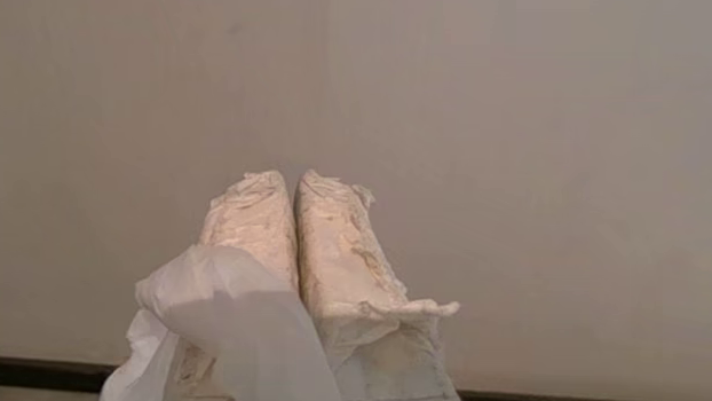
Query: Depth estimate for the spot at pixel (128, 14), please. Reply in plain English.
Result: About 49.2 cm from the camera.
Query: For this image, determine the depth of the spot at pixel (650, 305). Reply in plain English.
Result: Somewhere near 72.4 cm.
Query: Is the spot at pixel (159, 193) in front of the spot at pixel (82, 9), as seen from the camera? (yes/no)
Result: no
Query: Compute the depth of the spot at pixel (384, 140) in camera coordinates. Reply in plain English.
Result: Depth: 57.7 cm.
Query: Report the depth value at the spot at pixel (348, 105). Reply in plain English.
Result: Estimated at 55.3 cm.
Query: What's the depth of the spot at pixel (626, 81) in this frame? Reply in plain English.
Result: Maybe 54.6 cm.
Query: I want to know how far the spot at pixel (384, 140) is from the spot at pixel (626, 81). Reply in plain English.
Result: Roughly 16.9 cm in a straight line.
